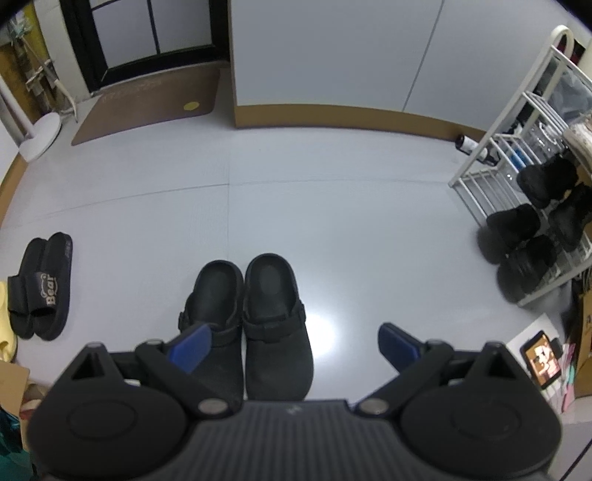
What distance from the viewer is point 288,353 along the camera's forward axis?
436mm

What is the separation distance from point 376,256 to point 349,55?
1.694 feet

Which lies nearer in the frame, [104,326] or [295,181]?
[104,326]

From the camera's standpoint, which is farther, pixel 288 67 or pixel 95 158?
pixel 95 158

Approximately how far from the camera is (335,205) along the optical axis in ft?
2.138

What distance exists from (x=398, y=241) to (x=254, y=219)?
34.4cm

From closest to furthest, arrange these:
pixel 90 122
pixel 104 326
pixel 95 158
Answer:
1. pixel 104 326
2. pixel 95 158
3. pixel 90 122

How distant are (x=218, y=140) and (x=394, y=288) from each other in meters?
0.621

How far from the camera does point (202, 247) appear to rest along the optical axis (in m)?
0.578

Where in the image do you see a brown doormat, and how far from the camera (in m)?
[148,103], 0.807 m

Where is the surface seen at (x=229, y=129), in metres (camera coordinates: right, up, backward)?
(-0.197, 0.398, -0.747)

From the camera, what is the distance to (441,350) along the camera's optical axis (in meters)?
0.090

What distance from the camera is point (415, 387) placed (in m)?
0.070

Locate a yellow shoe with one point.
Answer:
(5, 332)

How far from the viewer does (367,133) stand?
789 millimetres

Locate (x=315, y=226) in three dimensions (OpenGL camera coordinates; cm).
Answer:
(4.9, 7.9, -62.1)

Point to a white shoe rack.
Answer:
(481,184)

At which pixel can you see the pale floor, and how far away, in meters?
(332, 207), 0.648 meters

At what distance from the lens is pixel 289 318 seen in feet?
1.430

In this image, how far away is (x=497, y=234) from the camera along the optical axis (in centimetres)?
56.4

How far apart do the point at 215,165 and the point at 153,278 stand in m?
0.338
